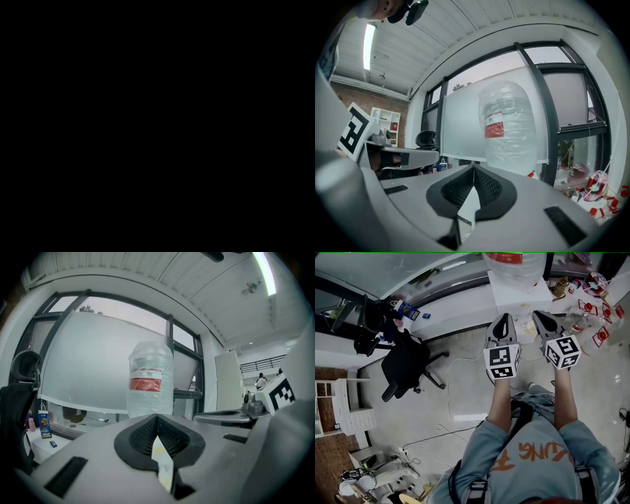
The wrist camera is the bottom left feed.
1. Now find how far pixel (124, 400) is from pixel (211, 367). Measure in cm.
165.9 cm.
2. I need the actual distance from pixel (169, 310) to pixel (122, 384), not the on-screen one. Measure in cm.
159.7 cm.
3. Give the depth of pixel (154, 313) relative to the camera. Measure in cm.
106.2 cm.
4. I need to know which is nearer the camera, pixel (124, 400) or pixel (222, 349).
Pixel (124, 400).
